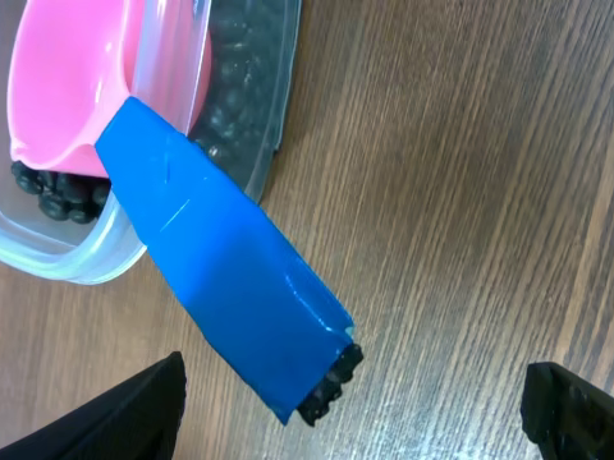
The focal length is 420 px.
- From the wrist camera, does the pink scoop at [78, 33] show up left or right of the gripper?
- left
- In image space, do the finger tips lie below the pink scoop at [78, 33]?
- yes
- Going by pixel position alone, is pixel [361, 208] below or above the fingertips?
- above
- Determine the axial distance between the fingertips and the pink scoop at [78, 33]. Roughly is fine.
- about 9 centimetres
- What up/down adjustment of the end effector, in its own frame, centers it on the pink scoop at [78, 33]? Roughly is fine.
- 7 centimetres up
